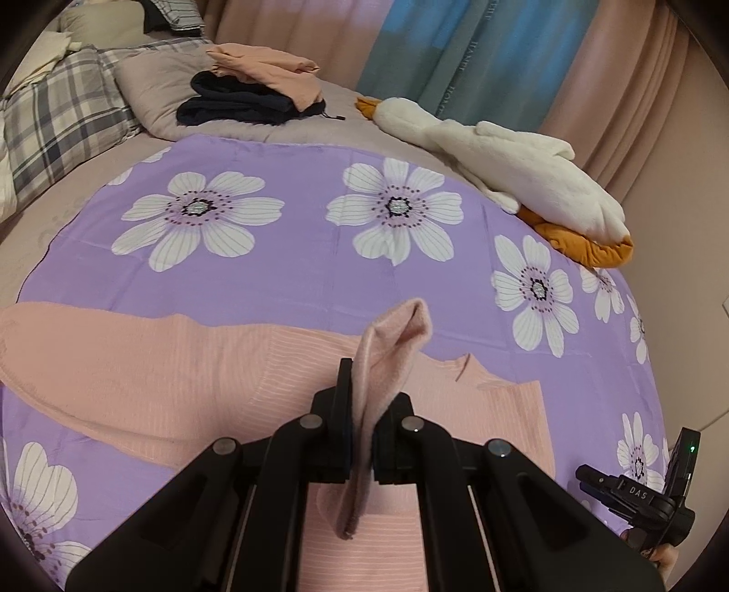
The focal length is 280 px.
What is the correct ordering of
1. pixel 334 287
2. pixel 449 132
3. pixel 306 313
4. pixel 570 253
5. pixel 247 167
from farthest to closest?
pixel 449 132 → pixel 570 253 → pixel 247 167 → pixel 334 287 → pixel 306 313

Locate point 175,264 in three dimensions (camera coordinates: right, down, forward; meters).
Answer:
(-0.217, -0.038, 0.264)

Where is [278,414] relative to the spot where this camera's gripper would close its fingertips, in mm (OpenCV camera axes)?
(-70, 59, 75)

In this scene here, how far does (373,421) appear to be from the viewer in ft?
0.26

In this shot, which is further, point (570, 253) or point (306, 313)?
point (570, 253)

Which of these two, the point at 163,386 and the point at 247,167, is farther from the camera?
the point at 247,167

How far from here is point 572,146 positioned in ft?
2.95

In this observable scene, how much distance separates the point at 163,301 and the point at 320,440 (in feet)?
0.83

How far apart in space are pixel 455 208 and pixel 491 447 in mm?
467

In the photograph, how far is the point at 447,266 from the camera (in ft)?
1.34

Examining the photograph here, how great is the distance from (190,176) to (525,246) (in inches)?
24.59

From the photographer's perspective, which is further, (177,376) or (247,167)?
(247,167)

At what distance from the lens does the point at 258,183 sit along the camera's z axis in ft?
1.37

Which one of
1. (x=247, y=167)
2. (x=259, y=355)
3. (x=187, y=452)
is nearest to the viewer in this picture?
(x=187, y=452)

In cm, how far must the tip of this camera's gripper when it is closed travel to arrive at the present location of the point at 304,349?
13.6

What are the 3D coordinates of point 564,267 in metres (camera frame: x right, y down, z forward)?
(0.430, -0.065, 0.494)

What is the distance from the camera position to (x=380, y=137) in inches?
23.96

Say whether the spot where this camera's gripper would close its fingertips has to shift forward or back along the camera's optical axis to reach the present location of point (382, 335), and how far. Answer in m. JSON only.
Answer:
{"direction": "back", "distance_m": 0.027}

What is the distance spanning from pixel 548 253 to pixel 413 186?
0.32 meters

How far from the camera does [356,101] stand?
0.79 meters

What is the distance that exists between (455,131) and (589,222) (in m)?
0.38

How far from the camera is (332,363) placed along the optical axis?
253 millimetres

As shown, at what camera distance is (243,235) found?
0.33 meters

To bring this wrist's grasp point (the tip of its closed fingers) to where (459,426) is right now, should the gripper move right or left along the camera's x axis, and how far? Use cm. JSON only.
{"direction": "right", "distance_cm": 9.4}

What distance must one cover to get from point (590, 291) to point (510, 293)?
29.8 centimetres

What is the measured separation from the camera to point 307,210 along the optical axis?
40.9 cm

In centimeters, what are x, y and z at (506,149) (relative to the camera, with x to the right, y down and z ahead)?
(30.0, -31.7, 48.2)
